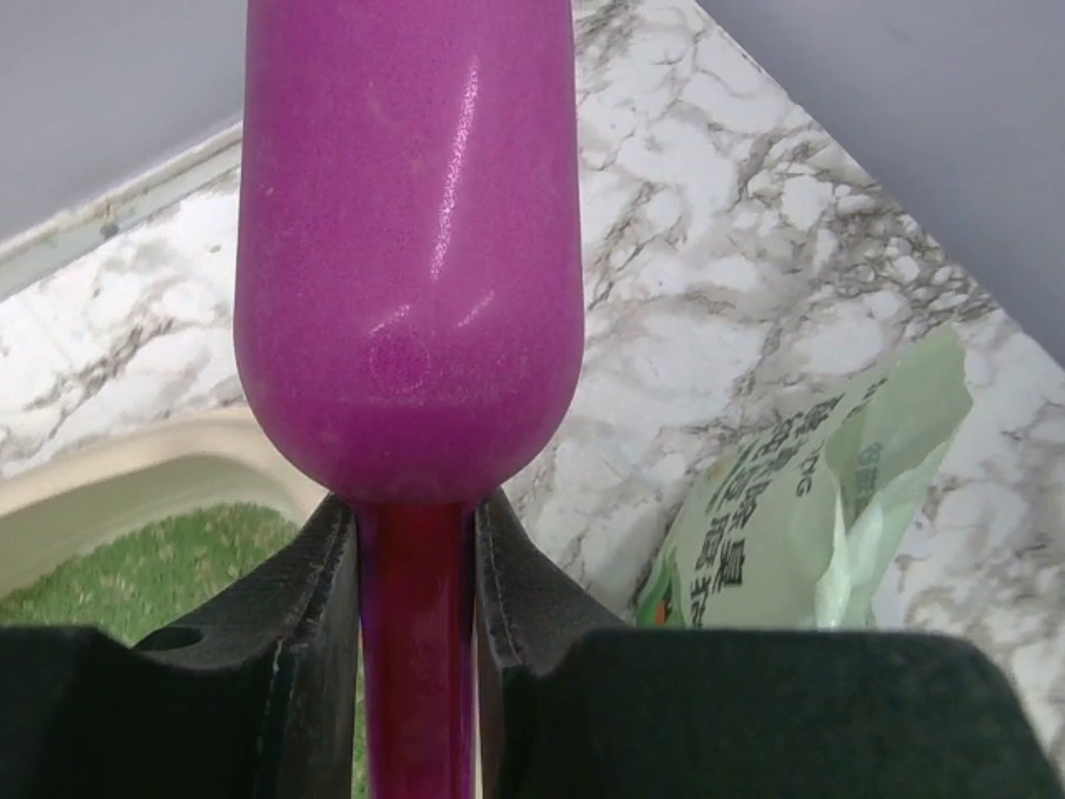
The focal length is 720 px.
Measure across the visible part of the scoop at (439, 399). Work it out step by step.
Physical size ≈ 5.2 cm
Opposite edges: (248, 399), (569, 399)
Size in pixels = 569 - 248 = 321 px
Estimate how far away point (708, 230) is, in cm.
55.7
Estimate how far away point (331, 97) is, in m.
0.106
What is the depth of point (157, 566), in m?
0.410
